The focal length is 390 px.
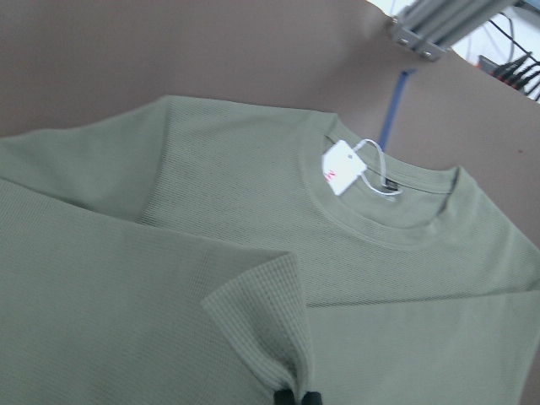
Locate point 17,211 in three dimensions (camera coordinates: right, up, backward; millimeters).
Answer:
(-198, -5, -307)

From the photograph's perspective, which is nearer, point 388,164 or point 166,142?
point 166,142

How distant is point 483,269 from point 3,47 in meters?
0.532

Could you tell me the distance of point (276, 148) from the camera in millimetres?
389

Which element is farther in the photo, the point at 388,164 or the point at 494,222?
the point at 494,222

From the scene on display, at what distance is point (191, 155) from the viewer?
35.9 cm

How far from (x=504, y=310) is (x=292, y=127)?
33.5cm

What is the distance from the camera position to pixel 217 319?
17.7 cm

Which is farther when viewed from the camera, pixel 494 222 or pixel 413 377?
pixel 494 222

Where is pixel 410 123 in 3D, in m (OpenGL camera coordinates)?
(0.160, 0.093, -0.449)

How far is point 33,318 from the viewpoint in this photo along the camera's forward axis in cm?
28.9

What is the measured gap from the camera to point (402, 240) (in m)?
0.428

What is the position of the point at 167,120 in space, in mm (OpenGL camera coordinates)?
(-93, 77, -355)

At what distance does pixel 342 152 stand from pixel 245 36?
0.499 feet

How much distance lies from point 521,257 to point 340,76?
31.8 cm

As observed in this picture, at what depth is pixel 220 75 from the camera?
0.377m

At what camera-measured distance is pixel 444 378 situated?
424 millimetres

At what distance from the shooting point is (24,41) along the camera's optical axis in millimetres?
323

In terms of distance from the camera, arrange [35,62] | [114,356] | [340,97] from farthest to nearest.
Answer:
[340,97] > [35,62] > [114,356]

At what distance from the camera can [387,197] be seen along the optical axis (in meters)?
0.428

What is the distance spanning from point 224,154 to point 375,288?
0.678 feet

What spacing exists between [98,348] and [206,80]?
0.808 feet

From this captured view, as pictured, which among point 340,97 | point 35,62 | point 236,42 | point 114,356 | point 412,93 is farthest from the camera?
point 412,93
